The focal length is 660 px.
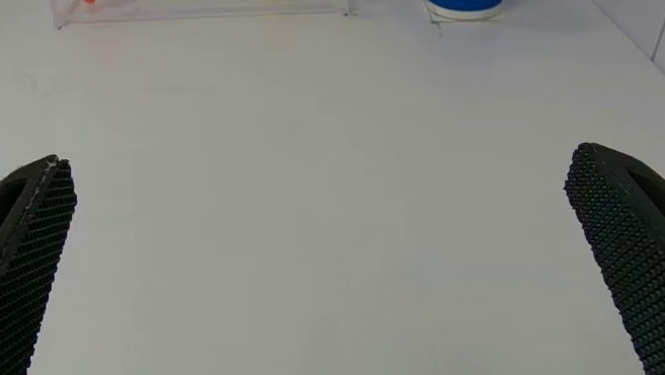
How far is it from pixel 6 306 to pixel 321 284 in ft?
0.695

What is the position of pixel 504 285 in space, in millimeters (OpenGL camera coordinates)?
(75, -43, -298)

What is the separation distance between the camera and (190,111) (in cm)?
40.9

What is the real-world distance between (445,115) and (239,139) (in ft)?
0.414

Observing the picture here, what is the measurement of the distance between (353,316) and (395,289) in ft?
0.082

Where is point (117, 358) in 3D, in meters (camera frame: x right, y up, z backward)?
(-0.087, -0.069, -0.259)

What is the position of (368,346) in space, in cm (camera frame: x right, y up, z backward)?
(1.4, -6.4, -26.9)

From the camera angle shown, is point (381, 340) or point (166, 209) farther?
point (166, 209)

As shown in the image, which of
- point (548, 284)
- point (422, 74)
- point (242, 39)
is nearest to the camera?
point (548, 284)

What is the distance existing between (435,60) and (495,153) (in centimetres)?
11.2

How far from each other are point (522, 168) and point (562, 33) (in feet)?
0.591

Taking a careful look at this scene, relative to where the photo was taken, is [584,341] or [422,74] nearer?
[584,341]

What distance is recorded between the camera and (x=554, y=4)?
1.773 ft

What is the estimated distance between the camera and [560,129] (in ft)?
1.309

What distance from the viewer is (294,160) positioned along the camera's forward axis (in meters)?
0.371

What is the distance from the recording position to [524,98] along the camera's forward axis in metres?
0.426

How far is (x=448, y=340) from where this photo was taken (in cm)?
27.2

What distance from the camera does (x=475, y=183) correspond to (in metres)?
0.356

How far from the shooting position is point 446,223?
33.0 cm

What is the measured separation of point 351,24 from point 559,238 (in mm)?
256

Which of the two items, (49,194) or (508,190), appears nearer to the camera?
(49,194)

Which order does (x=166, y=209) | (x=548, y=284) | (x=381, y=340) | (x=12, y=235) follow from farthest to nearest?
(x=166, y=209) → (x=548, y=284) → (x=381, y=340) → (x=12, y=235)

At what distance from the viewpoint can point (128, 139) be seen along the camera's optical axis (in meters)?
0.386
